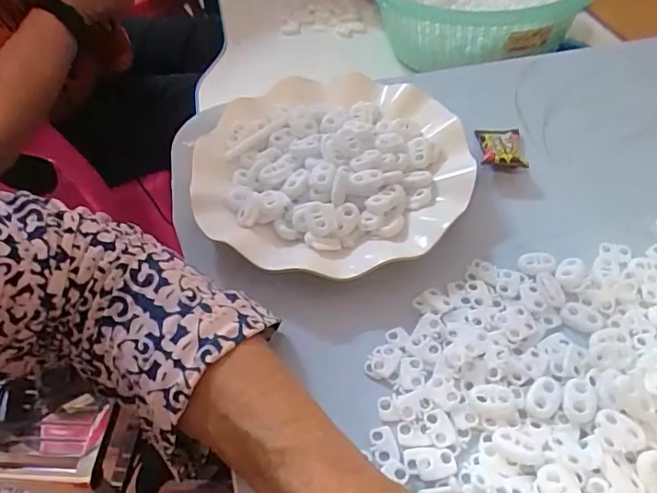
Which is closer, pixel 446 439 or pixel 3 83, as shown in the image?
pixel 446 439

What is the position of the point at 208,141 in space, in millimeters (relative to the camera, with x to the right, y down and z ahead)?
(-84, -74, 366)

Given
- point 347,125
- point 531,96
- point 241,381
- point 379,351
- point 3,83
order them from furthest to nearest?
point 3,83 → point 531,96 → point 347,125 → point 379,351 → point 241,381

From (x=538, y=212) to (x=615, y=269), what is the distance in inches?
2.33

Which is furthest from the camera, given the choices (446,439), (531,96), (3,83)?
(3,83)

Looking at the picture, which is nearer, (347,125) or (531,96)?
(347,125)

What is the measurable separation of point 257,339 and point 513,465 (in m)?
0.13

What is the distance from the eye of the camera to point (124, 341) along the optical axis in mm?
249

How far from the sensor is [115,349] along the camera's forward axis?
25.2 centimetres

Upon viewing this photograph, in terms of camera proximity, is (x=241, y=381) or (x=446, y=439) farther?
(x=446, y=439)

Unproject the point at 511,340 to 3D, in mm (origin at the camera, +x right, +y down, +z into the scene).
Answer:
(98, 51, 282)

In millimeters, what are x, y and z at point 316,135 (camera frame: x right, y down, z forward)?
(-9, -79, 371)

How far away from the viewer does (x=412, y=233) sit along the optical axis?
1.048 feet

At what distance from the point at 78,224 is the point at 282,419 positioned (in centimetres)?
15.1

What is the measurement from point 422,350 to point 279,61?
622mm

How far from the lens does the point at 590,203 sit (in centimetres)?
34.6

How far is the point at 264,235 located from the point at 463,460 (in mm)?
169

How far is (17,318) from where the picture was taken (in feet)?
0.80

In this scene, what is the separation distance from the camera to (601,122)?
0.40 meters

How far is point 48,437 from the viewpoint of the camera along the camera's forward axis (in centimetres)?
82.2

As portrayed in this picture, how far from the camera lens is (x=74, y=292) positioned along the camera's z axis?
261mm

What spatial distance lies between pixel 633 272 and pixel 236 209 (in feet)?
0.79

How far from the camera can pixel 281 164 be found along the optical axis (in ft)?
1.16
